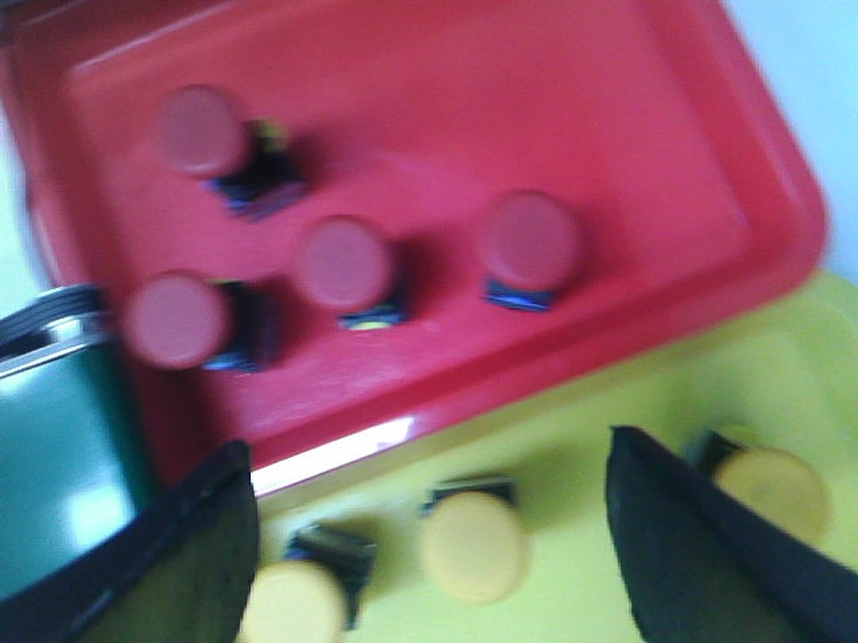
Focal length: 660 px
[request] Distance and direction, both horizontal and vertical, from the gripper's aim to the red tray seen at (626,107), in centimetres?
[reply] right by 9.3, up by 4.8
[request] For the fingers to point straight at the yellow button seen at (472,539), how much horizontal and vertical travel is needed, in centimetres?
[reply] right by 1.3, down by 8.7
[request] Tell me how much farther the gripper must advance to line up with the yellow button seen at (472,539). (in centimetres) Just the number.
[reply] 9.1
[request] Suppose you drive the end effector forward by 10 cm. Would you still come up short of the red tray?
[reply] yes
